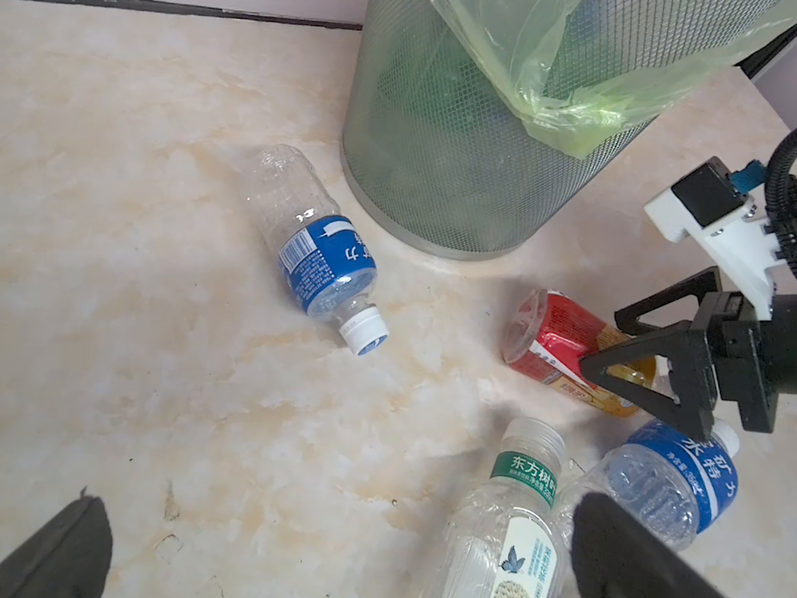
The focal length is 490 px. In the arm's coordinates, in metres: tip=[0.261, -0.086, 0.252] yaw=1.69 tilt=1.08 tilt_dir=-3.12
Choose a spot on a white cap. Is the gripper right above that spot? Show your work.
White cap: at (364, 329)
Spot straight below the gripper: (257, 588)
Error right in the picture ≈ 0.060 m
Error up in the picture ≈ 0.139 m
Picture right, in the arm's axes = (cos(yaw), sin(yaw)) = (cos(1.69), sin(1.69)) = (-0.119, 0.993)
Picture up, in the arm's axes = (-sin(yaw), cos(yaw)) = (-0.993, -0.119)
Move = error right · picture right + error up · picture up = 0.060 · (-0.119, 0.993) + 0.139 · (-0.993, -0.119) = (-0.145, 0.043) m
New position = tip + move = (0.261, -0.086) + (-0.145, 0.043) = (0.116, -0.043) m
Distance to move = √((-0.145)² + 0.043²) = 0.151 m
Lined up (within 0.02 m)? 0.151 ≥ 0.02, so no
